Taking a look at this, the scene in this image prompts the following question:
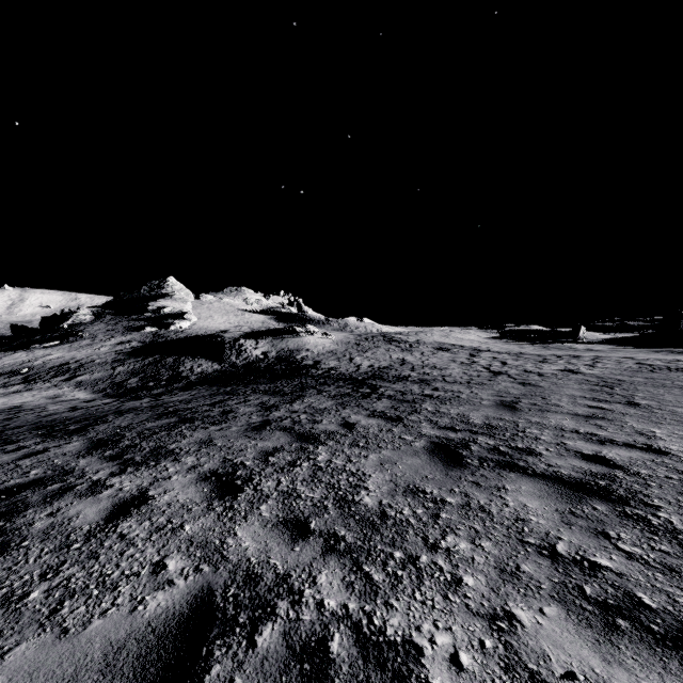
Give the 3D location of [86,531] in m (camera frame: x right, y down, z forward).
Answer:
(-2.39, 1.79, 3.21)

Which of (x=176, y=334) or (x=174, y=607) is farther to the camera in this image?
(x=176, y=334)

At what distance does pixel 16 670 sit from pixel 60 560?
1.12m

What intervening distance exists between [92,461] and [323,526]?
4526 millimetres

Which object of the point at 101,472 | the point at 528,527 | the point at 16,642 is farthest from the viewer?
the point at 101,472

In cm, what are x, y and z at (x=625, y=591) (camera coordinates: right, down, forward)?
(185, 163, 223)

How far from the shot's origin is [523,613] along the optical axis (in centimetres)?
208

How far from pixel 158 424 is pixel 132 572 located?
654 cm

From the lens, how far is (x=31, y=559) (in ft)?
9.18

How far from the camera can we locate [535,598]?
2199 mm

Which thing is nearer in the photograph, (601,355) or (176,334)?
(601,355)

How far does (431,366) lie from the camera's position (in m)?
20.0

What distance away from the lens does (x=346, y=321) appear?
2881 inches

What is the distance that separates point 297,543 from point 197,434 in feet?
15.6

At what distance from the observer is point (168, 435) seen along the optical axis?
7.02m

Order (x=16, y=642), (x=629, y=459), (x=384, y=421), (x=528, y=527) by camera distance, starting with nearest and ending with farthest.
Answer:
(x=16, y=642)
(x=528, y=527)
(x=629, y=459)
(x=384, y=421)

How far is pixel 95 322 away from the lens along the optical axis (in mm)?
57406

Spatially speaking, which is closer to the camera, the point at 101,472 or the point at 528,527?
the point at 528,527

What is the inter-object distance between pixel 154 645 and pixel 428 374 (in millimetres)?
15215

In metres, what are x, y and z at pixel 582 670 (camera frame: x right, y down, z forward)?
(1.20, 1.64, 1.71)

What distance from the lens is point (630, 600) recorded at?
2154 mm

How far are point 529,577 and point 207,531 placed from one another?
8.72 ft

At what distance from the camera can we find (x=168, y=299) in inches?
2766
